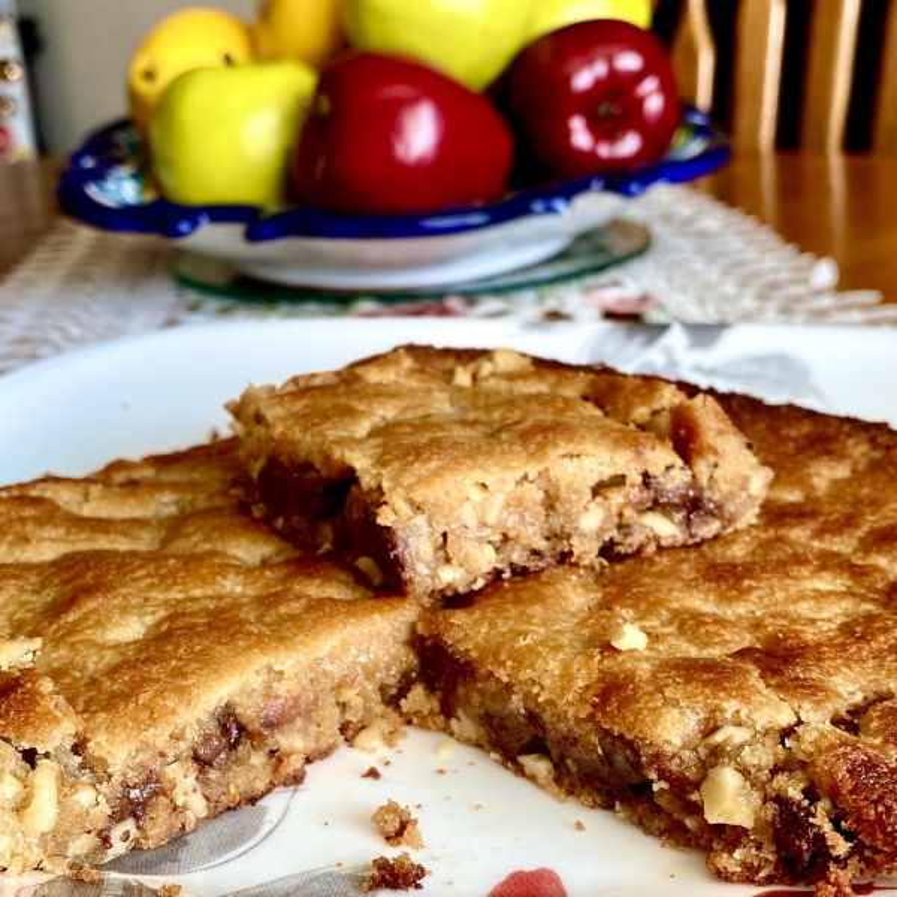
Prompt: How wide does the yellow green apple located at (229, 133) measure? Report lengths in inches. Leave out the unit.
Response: 2.9

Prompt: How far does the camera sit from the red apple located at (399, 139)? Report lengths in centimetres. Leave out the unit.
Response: 60.5

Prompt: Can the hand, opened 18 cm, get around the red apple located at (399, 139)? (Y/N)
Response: Y.

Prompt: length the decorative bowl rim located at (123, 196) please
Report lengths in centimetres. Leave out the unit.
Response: 25.0

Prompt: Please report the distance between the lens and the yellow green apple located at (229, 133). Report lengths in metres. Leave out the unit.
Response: 0.625

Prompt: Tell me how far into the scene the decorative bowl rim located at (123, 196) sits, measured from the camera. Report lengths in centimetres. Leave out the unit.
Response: 65.6

